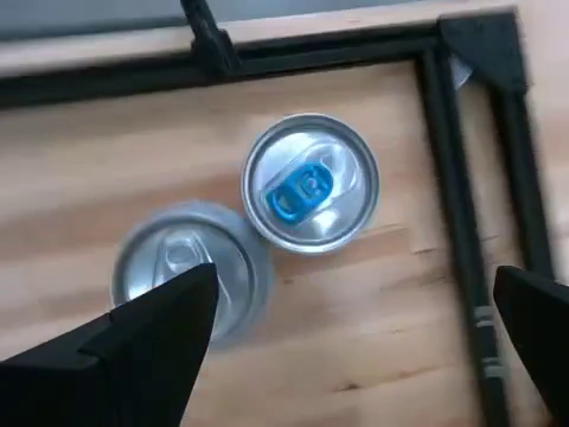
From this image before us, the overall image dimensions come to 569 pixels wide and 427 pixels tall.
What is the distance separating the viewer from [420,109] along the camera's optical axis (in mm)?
282

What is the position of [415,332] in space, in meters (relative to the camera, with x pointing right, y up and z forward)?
(0.098, -0.089, 0.277)

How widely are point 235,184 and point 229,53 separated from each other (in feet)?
0.282

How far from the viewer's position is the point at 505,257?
10.90 inches

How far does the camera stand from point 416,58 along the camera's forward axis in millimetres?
275

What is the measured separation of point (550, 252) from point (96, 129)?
0.336m

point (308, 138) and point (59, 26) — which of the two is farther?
point (59, 26)

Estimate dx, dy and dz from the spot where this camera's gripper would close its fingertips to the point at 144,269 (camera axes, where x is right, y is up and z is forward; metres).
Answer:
(-0.076, -0.003, 0.045)

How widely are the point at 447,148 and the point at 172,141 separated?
0.195 m

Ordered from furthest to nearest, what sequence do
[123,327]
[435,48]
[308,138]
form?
1. [435,48]
2. [308,138]
3. [123,327]

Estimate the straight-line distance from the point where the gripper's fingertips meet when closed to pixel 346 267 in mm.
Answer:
173

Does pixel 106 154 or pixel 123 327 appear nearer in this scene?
pixel 123 327

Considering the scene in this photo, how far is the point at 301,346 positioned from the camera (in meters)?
0.275

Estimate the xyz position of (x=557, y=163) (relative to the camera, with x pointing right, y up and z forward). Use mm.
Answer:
(213, 39, 274)

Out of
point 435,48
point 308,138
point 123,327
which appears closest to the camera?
point 123,327

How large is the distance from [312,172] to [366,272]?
154mm

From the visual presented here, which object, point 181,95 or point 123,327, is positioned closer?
point 123,327

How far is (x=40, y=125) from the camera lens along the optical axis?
275 mm

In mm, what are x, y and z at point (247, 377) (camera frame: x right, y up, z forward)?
(-25, -115, 274)

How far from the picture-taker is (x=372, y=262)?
0.278 m

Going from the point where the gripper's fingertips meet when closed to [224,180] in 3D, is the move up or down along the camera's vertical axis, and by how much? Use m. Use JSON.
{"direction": "up", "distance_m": 0.042}

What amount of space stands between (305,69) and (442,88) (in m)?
0.101

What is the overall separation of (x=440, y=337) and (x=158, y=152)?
0.805 ft

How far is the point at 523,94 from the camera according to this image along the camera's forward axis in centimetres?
26.5

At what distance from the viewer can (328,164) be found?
14.6cm

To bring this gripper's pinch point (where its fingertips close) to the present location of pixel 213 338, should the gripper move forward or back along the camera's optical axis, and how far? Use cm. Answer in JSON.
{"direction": "forward", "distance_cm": 4.3}

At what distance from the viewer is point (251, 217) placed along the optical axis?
0.472 feet
